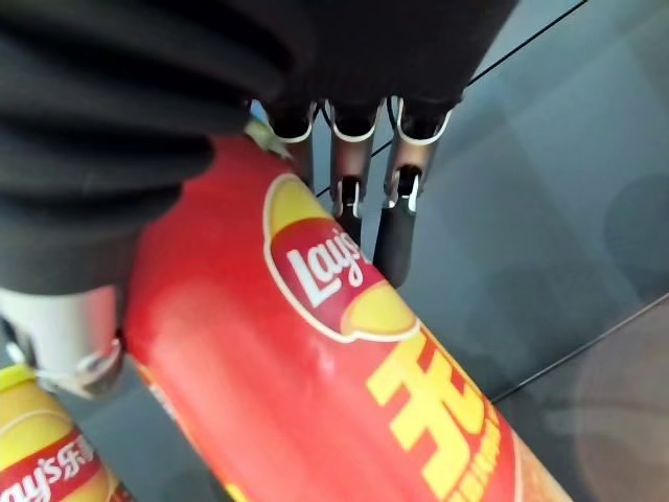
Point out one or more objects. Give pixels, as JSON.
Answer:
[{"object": "red chip can", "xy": [313, 366]}]

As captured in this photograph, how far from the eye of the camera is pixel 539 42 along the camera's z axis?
26.1 centimetres

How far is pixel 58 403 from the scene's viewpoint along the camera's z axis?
0.15 m

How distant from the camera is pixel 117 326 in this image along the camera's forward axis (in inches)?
2.82

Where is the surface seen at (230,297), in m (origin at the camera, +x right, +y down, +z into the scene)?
(-0.020, 0.007, 0.073)

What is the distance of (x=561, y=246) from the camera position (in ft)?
0.91

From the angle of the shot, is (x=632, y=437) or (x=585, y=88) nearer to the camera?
(x=632, y=437)

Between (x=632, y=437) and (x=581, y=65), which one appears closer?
(x=632, y=437)

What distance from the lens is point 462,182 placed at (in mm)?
278

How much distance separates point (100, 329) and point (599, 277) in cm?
35.0

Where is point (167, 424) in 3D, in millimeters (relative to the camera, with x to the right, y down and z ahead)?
(-147, 153, 323)

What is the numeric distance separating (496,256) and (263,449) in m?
0.27

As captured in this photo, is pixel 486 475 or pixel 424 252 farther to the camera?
pixel 424 252

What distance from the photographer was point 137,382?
0.32m

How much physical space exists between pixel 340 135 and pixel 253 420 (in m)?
0.10

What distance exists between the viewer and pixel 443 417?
0.08 meters

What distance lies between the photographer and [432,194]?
281 mm

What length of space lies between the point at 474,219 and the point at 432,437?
24.6cm
